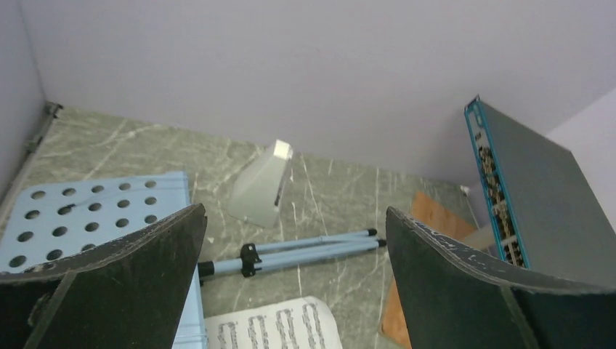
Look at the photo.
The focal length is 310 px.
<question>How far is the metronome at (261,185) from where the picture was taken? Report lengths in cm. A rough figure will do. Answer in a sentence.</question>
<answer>Measured from the camera, the metronome at (261,185) is 58 centimetres away.</answer>
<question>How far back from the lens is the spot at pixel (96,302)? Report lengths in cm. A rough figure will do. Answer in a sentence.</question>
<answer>From where the picture was taken, the spot at pixel (96,302) is about 7 centimetres away.</answer>
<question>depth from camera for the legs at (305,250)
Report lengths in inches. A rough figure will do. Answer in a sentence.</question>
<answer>In this image, the depth of the legs at (305,250) is roughly 25 inches.</answer>
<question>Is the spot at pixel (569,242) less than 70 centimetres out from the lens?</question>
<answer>Yes</answer>
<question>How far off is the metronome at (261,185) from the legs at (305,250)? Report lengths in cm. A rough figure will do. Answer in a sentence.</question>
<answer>The segment joining the legs at (305,250) and the metronome at (261,185) has a length of 16 centimetres.</answer>
